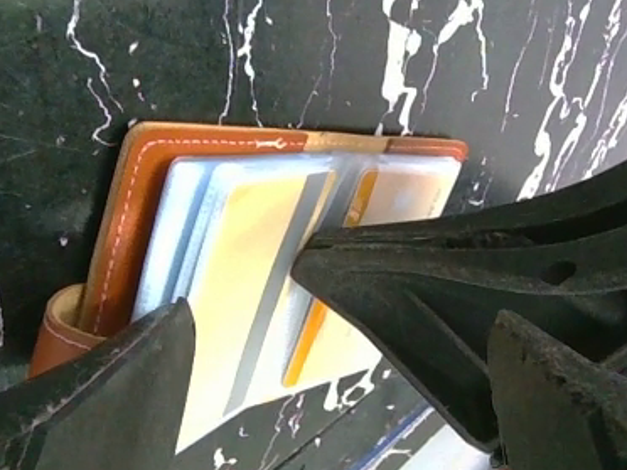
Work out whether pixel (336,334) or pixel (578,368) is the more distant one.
Pixel (336,334).
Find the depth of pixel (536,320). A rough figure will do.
17 cm.
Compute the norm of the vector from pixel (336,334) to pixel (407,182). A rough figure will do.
6 cm.
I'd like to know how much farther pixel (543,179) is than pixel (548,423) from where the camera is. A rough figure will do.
27 cm.
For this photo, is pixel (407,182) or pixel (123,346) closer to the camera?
Pixel (123,346).
